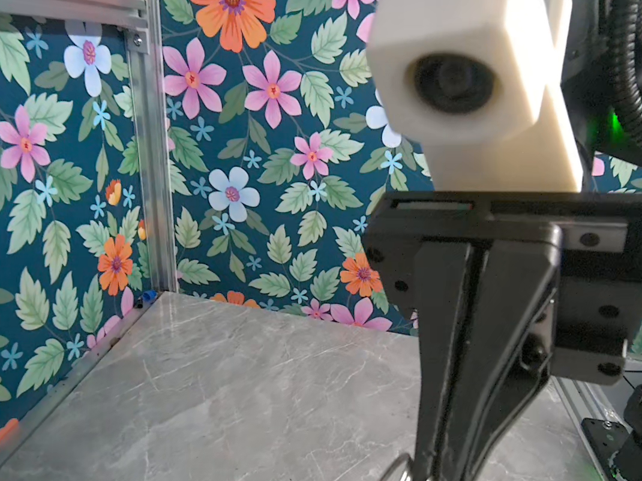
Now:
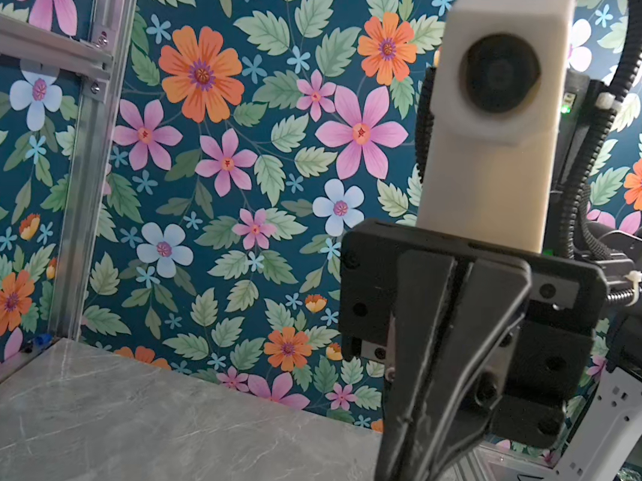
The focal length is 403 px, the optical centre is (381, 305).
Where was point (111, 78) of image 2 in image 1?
[149, 25]
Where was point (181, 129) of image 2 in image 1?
[223, 64]
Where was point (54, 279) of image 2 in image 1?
[147, 240]
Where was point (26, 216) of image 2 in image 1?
[109, 183]
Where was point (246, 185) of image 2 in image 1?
[296, 110]
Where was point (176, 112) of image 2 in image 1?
[215, 47]
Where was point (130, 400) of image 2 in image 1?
[230, 337]
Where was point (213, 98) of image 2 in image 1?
[247, 20]
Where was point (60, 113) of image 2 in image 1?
[113, 74]
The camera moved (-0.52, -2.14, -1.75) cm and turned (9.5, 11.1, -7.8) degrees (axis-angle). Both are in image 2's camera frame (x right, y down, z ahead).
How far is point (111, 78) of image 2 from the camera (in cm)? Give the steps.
In image 1: (149, 25)
Lens distortion: small, but non-square pixels can throw off triangulation
Depth by eye ≈ 57.4 cm
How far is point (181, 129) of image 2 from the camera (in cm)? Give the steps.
In image 1: (223, 64)
Lens distortion: small, but non-square pixels can throw off triangulation
Depth by eye ≈ 62.2 cm
